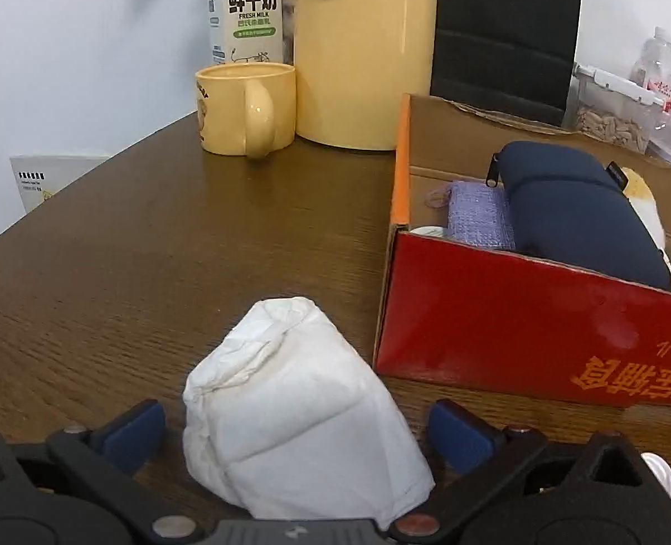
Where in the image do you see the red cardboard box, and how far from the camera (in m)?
(552, 332), 0.137 m

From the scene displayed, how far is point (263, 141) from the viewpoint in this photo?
32.0cm

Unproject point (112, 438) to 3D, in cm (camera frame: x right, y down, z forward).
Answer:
(-5.9, 4.4, 9.3)

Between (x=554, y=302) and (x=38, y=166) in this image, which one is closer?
(x=554, y=302)

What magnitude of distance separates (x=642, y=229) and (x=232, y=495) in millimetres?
199

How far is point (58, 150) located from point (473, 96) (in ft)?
2.98

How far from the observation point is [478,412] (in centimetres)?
15.8

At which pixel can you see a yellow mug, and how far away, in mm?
[245, 109], 309 mm

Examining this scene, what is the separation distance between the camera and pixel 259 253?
9.52 inches

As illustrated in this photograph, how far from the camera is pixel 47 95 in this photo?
28.69 inches

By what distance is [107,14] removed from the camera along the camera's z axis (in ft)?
1.95

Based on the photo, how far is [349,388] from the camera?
0.13 meters

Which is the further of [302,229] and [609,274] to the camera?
[302,229]

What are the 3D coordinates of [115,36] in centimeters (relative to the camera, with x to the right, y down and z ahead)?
(-40.5, -46.3, 62.0)

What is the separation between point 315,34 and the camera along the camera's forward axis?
1.099 ft

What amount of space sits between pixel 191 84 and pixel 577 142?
61.9cm

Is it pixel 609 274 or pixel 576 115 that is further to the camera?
pixel 576 115

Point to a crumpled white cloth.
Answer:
(295, 421)

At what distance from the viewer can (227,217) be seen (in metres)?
0.28

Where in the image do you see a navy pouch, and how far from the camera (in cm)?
[579,215], 15.5 cm

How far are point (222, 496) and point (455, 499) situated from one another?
0.08 m
